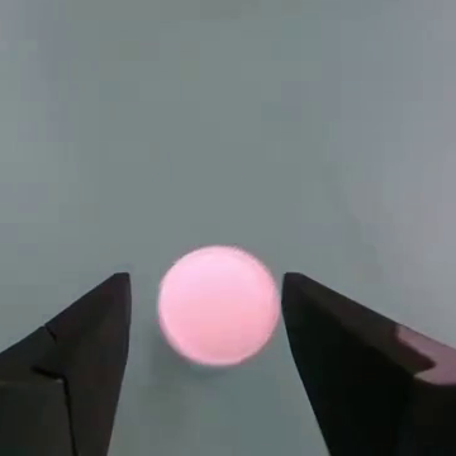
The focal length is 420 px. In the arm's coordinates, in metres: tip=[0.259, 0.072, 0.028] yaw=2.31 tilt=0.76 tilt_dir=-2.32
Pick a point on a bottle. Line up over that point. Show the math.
Bottle: at (217, 305)
Where the gripper would land: (216, 296)
Offset right in the image ≈ 0.000 m
Offset up in the image ≈ -0.006 m
Image right, in the arm's axes = (cos(yaw), sin(yaw)) = (cos(2.31), sin(2.31)) = (-0.674, 0.739)
Image up, in the arm's axes = (-sin(yaw), cos(yaw)) = (-0.739, -0.674)
Move = offset right * image right + offset up * image up = 0.000 * (-0.674, 0.739) + (-0.006) * (-0.739, -0.674) = (0.004, 0.004) m
New position = tip + move = (0.259, 0.072) + (0.004, 0.004) = (0.263, 0.076) m
Length of the move = sqrt(0.004^2 + 0.004^2) = 0.006 m
Lined up already (within 0.02 m)? 0.006 < 0.02, so yes
